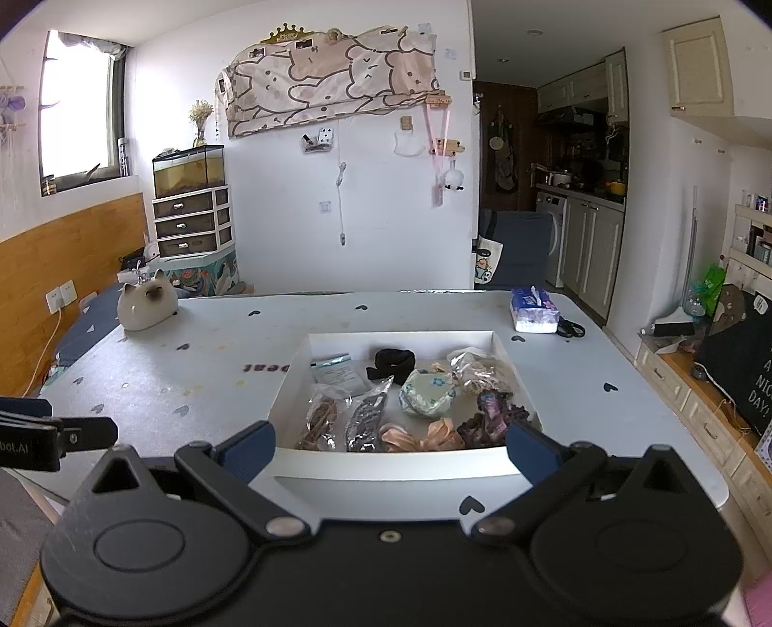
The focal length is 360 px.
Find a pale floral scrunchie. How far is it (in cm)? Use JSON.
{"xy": [427, 392], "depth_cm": 45.3}
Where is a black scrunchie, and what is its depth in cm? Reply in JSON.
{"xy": [392, 361], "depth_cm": 54.7}
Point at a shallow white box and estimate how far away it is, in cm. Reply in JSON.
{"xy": [391, 467], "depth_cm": 36.4}
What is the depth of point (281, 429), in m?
0.431
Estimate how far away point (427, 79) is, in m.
1.223
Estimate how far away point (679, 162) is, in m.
1.255
